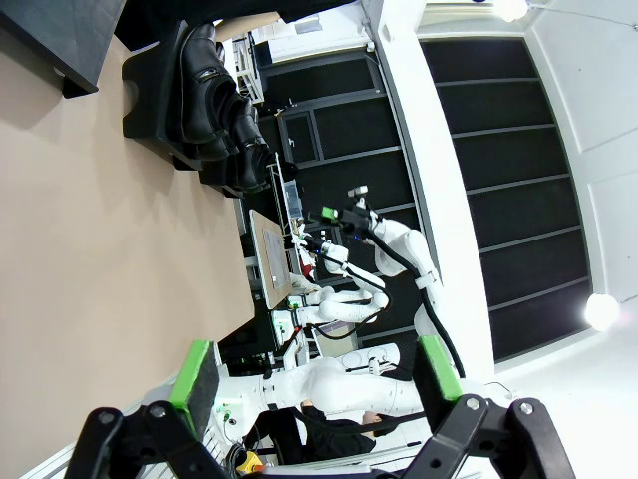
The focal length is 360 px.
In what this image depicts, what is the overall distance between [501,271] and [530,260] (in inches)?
20.09

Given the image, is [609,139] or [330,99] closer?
[609,139]

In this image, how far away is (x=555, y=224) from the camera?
14.982 ft

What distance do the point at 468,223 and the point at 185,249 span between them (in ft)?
14.890

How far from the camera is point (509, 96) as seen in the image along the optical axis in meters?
4.748

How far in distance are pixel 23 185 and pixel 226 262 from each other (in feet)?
2.378

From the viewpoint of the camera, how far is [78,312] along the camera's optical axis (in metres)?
0.347

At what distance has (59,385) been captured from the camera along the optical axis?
0.922 feet

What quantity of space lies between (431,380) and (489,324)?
516.9 centimetres

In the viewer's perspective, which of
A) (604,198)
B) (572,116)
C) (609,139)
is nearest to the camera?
(609,139)

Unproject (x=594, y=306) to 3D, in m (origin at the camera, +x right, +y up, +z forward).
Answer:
(3.860, -0.852, 3.920)

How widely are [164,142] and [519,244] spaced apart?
515.4cm

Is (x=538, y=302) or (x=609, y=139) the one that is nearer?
(x=609, y=139)

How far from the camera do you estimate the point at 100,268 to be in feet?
1.342

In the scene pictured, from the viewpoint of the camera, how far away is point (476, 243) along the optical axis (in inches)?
180.74

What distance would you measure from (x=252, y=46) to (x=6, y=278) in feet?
16.784

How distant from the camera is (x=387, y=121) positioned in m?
5.214

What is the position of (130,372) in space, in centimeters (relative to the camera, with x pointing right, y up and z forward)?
(-25.2, -17.1, 42.1)

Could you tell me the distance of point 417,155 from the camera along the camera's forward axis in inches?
186.36

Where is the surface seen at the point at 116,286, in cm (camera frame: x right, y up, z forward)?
(-27.5, -5.7, 44.1)

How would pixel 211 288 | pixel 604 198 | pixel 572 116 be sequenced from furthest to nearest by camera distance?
pixel 572 116, pixel 604 198, pixel 211 288

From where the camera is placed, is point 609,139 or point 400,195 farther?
point 400,195

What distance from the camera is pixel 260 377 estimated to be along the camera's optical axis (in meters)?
1.007
